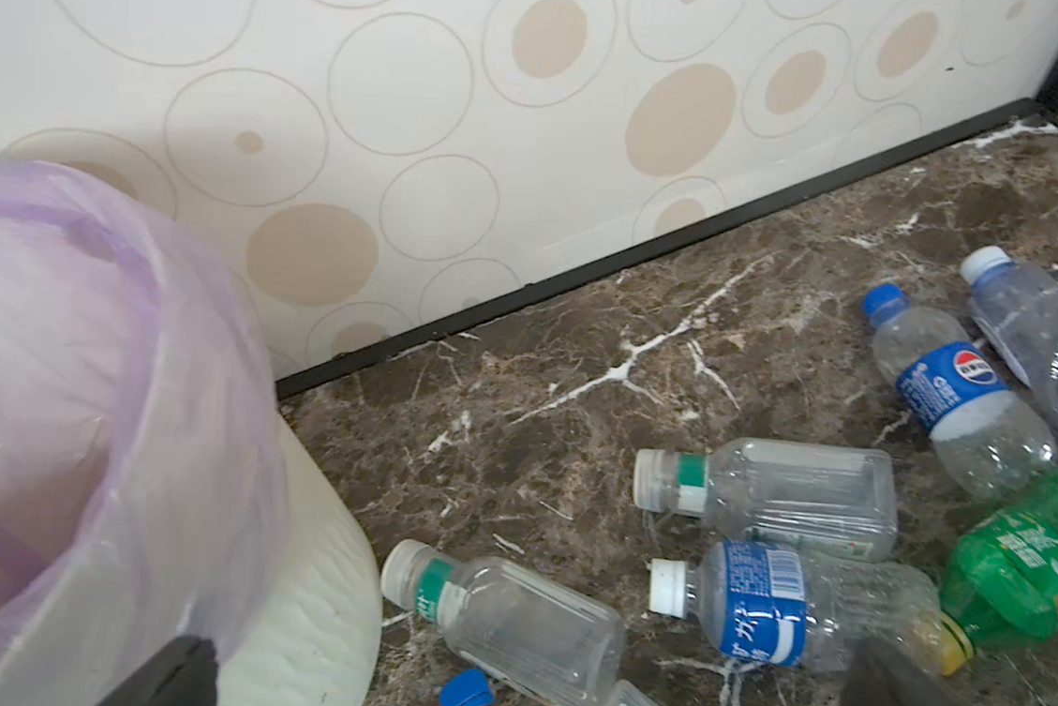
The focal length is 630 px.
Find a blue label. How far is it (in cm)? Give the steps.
Pixel: (764, 572)
Opposite edges: (725, 603), (806, 604)
Size in the image = sqrt((806 - 725)^2 + (604 - 603)^2) = 81 px
Physical size: about 4.5 cm
Depth = focal length * physical size / size in the image = 630 * 4.5 / 81 = 35.0 cm
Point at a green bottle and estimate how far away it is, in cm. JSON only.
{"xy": [1033, 564], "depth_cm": 35.8}
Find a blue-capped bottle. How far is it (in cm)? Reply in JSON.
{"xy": [989, 436], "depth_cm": 40.8}
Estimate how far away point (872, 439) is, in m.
0.472
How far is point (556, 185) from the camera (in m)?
0.558
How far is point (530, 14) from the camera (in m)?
0.439
